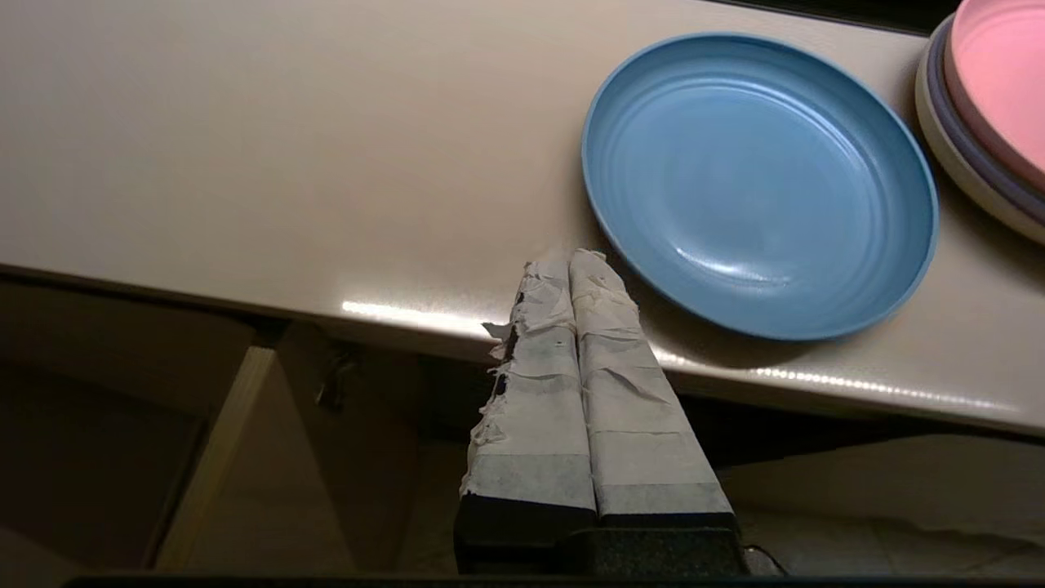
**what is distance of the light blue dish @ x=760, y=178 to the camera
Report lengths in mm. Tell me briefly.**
The depth of the light blue dish @ x=760, y=178 is 313 mm.

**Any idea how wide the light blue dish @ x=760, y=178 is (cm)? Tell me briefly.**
The light blue dish @ x=760, y=178 measures 19.6 cm across.

